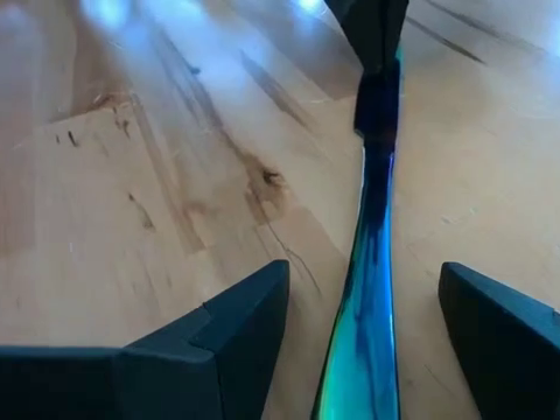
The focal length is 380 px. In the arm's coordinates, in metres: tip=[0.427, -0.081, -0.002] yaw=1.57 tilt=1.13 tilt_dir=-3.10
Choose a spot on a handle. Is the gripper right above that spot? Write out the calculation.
Handle: pixel (366, 280)
Spot straight below the gripper: (367, 287)
Offset right in the image ≈ 0.000 m
Offset up in the image ≈ 0.002 m
Image right, in the arm's axes = (cos(yaw), sin(yaw)) = (cos(1.57), sin(1.57)) = (0.001, 1.000)
Image up, in the arm's axes = (-sin(yaw), cos(yaw)) = (-1.000, 0.001)
Move = offset right × image right + offset up × image up = 0.000 × (0.001, 1.000) + 0.002 × (-1.000, 0.001) = (-0.002, 0.000) m
New position = tip + move = (0.427, -0.081) + (-0.002, 0.000) = (0.425, -0.081) m
Distance to move = √((-0.002)² + 0.000²) = 0.002 m
Lined up (within 0.02 m)? 0.002 < 0.02, so yes
